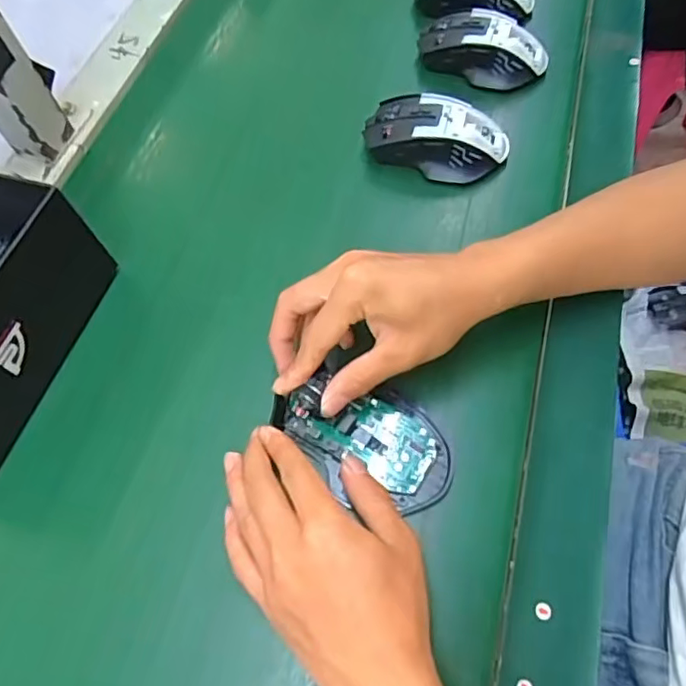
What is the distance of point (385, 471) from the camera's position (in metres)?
0.364

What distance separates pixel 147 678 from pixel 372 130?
1.665ft

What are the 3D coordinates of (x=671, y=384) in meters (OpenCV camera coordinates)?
(0.437, 0.054, 0.757)

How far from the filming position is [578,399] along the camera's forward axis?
0.395 meters

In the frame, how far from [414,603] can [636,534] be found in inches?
10.89

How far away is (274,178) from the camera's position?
1.300 meters

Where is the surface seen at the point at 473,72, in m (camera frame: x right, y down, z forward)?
(0.116, -0.240, 0.498)

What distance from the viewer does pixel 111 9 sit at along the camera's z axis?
590mm

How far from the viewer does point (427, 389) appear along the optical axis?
39.2 cm

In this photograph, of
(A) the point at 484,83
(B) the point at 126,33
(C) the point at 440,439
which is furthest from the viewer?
(B) the point at 126,33

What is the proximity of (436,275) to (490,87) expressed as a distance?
265 mm

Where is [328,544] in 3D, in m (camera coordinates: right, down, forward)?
(-0.006, 0.097, 0.298)

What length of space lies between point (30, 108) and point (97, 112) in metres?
0.078

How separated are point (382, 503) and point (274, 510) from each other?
58 mm

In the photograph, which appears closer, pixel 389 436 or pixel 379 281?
pixel 379 281

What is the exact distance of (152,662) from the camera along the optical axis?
1.833ft

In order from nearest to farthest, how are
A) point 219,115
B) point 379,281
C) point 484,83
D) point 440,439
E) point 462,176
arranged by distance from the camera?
1. point 379,281
2. point 440,439
3. point 462,176
4. point 484,83
5. point 219,115

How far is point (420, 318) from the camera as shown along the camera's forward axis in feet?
1.095

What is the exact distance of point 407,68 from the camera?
114.5 centimetres

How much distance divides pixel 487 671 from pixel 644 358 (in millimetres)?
578

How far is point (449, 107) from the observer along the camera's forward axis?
45.4 centimetres

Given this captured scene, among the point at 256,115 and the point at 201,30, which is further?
the point at 256,115

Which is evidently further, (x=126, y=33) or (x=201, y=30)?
(x=201, y=30)
